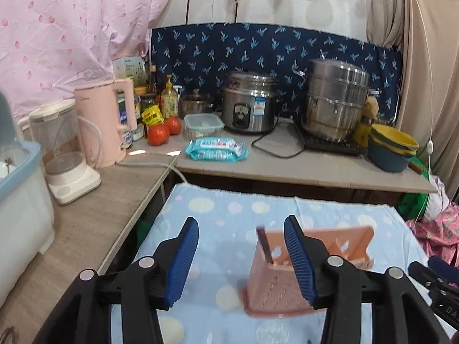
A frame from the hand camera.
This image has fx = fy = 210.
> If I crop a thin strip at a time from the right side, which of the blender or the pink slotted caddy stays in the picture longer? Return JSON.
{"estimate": "the blender"}
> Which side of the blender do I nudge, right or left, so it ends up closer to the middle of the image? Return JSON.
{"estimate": "left"}
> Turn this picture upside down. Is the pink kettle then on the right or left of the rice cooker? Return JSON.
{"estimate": "right"}
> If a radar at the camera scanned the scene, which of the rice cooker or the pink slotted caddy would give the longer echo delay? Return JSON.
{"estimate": "the rice cooker"}
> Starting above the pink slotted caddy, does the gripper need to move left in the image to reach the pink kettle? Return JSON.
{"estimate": "yes"}
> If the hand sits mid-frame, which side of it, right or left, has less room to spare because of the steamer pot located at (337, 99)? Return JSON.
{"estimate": "right"}
